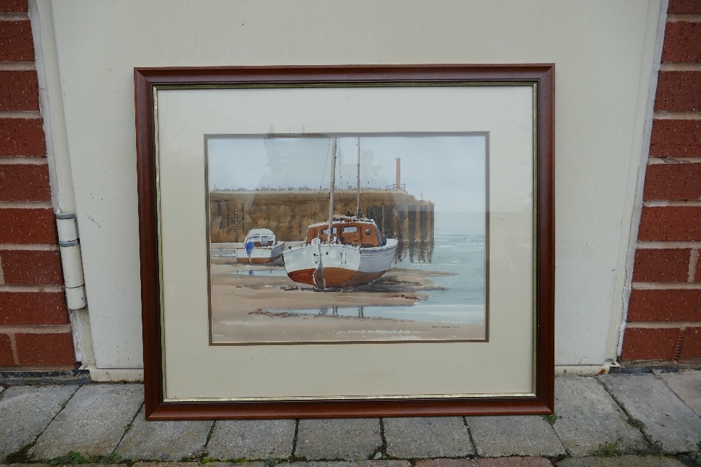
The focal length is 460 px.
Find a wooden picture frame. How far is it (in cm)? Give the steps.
Location: (362, 86)
Edges: (140, 248), (552, 237)
Span in pixels = √((552 - 140)² + (248 - 237)²) = 412 px
Actual span ≈ 64.9 cm
Distance = focal length · actual span / span in pixels = 460 · 64.9 / 412 = 72.5 cm
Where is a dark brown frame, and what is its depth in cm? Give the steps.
Location: (344, 78)
Edges: (141, 239), (554, 239)
Span in pixels = 554 - 141 = 413 px
Actual span ≈ 64.6 cm
Distance = focal length · actual span / span in pixels = 460 · 64.6 / 413 = 72.0 cm
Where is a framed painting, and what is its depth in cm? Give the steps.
Location: (348, 241)
Edges: (140, 241), (552, 241)
Span in pixels = 552 - 140 = 412 px
Actual span ≈ 65.5 cm
Distance = focal length · actual span / span in pixels = 460 · 65.5 / 412 = 73.1 cm
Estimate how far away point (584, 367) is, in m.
0.813
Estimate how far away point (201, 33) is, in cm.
72.5
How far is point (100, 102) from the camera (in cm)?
73.8
